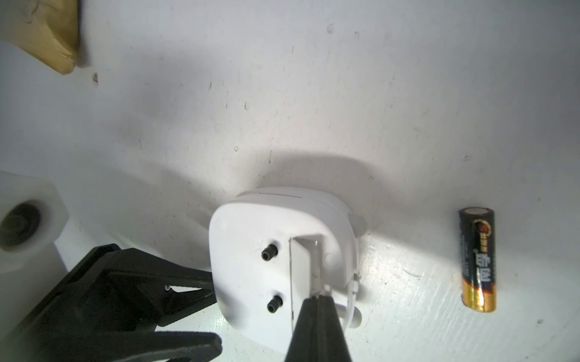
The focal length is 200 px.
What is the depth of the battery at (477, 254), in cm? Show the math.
True span ≈ 5.0 cm
Edge pixels: (476, 207), (480, 311)
Span in the image = sqrt((480 - 476)^2 + (311 - 207)^2) = 104 px
Depth = focal length * true span / span in the image = 200 * 5.0 / 104 = 9.6 cm
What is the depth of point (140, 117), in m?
0.184
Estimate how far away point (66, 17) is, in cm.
17.0
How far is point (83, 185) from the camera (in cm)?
24.3
